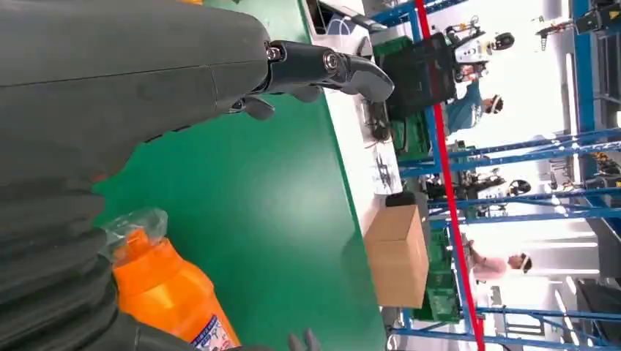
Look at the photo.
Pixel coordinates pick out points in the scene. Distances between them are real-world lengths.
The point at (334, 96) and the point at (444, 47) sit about 119.3 cm from each other.
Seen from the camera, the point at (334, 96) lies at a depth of 74.7 cm.
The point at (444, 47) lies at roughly 163.1 cm from the camera.
